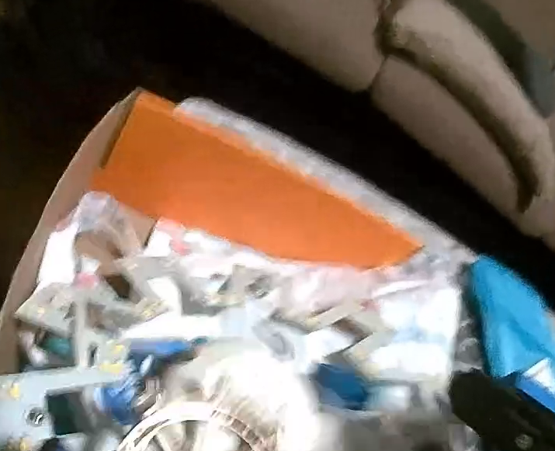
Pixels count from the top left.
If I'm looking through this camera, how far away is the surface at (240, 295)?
The surface at (240, 295) sits about 26.0 centimeters away.
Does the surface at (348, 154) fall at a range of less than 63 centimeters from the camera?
No.
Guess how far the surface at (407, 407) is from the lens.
The depth is 22.3 centimeters.
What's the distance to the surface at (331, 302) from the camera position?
It's about 30.1 centimeters away.
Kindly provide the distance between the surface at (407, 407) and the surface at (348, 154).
It comes to 89.3 centimeters.
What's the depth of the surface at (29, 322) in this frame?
Approximately 18.3 centimeters.
